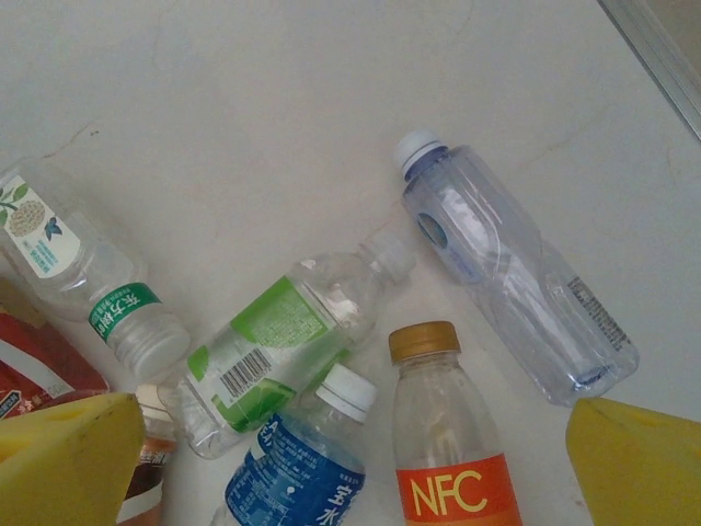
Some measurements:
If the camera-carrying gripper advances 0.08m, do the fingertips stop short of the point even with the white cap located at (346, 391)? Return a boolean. True
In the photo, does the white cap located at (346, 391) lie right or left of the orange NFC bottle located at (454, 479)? Left
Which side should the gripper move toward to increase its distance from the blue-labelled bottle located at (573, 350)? Left
